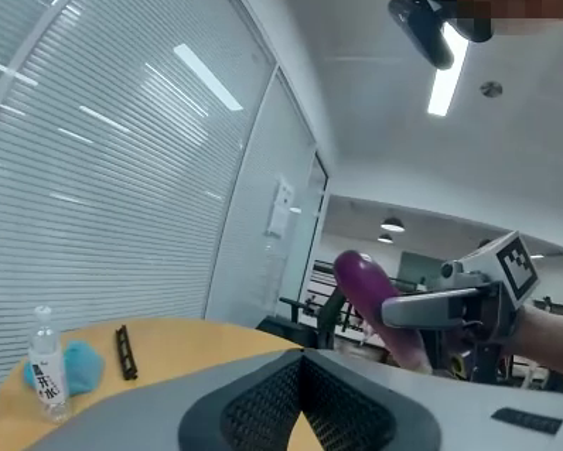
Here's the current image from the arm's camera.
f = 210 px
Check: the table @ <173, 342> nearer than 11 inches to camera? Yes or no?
No
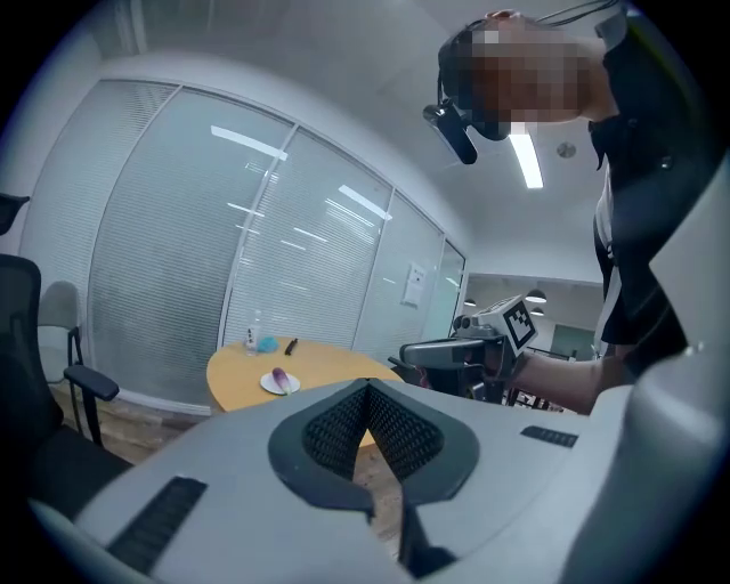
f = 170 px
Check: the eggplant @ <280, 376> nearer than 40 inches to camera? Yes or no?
Yes
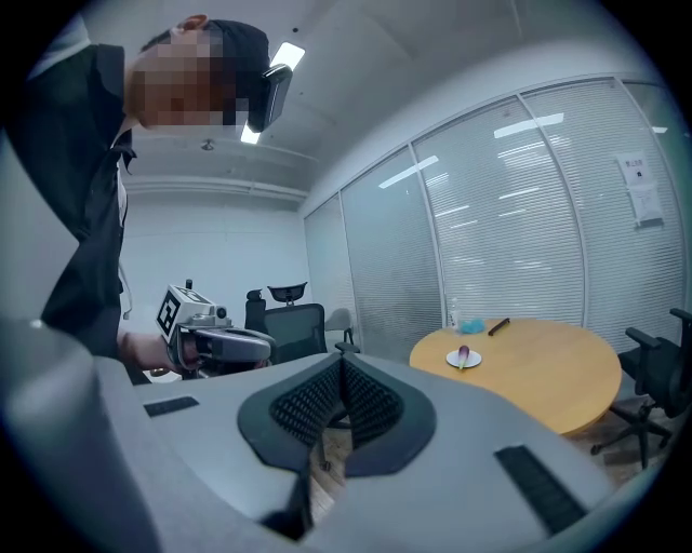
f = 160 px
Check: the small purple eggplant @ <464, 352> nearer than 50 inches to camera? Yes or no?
Yes
